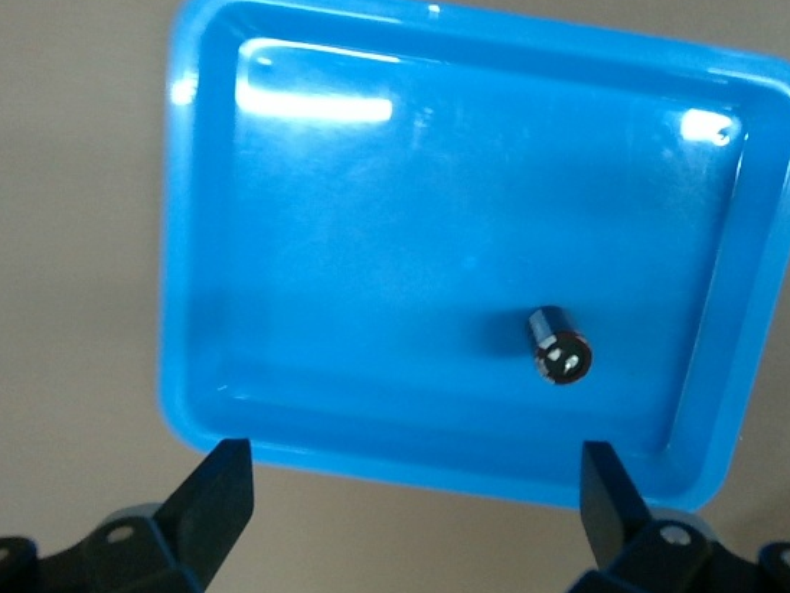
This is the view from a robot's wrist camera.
How far is it, along the gripper's heading, from the fingertips to the tray at [202, 199]?
[A] 3.4 in
[B] 2.0 in
[C] 1.2 in
[D] 5.7 in
Answer: [D]
Before grasping the tray at [202, 199], does the gripper need to go left?
[A] No
[B] Yes
Answer: [B]
